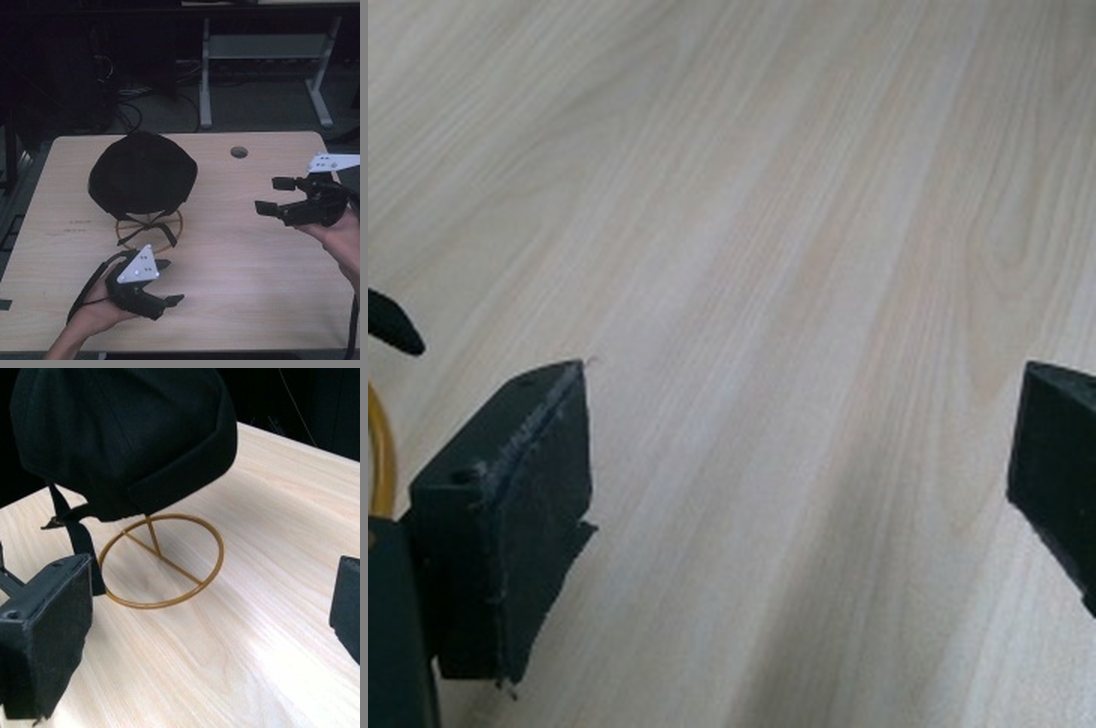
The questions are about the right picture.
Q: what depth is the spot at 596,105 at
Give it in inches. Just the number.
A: 11.0
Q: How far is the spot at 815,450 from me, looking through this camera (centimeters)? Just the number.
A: 18.1
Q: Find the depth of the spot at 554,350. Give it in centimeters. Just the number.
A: 20.7
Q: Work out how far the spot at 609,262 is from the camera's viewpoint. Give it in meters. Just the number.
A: 0.227
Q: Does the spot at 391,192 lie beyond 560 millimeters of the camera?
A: no
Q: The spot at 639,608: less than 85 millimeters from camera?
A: no
